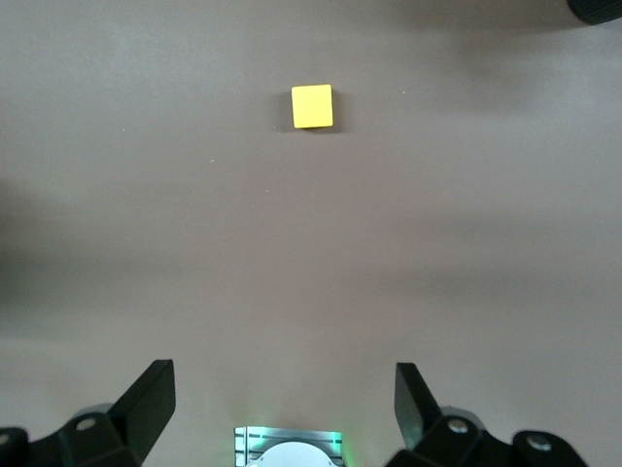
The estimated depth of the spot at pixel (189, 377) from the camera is 25.3in.
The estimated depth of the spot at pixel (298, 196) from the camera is 21.6in.
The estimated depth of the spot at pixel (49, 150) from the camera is 21.2in.
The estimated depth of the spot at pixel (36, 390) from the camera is 26.0in.
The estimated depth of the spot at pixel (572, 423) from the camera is 25.3in.
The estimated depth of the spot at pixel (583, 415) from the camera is 25.1in.
